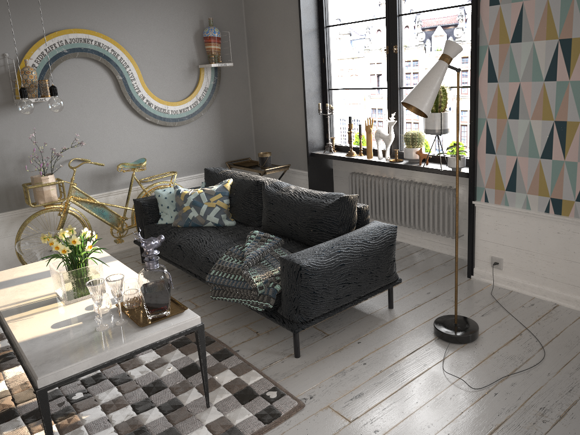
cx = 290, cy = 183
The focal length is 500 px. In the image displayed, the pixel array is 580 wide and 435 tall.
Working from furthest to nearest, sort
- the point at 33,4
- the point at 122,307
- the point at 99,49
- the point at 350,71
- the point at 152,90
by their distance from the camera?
the point at 350,71
the point at 152,90
the point at 99,49
the point at 33,4
the point at 122,307

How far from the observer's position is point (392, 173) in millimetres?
4573

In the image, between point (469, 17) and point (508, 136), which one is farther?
point (469, 17)

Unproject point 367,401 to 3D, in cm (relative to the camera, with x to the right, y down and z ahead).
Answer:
(38, 107, 245)

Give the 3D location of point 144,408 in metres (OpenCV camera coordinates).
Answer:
(-0.72, 1.12, 2.49)

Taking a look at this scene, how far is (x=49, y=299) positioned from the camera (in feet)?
8.64

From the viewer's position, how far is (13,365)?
2.93 m

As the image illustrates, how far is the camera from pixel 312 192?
350cm

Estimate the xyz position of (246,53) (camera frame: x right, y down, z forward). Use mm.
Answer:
(-481, -1420, 5487)

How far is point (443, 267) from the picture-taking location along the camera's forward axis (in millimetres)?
3976

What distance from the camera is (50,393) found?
2.64 metres

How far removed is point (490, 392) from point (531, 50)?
205 centimetres

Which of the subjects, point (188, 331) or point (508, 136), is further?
point (508, 136)

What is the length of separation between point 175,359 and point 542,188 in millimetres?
2522

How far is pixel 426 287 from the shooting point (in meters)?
3.65

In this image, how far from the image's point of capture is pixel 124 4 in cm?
460

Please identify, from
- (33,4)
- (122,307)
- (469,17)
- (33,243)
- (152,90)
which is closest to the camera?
(122,307)

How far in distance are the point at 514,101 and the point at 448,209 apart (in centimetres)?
112

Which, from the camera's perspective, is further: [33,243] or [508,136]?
[33,243]

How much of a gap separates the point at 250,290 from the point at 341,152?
2282 mm

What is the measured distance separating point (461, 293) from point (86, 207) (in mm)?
3187

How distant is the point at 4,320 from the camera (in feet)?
8.01

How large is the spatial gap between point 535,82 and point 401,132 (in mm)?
1329
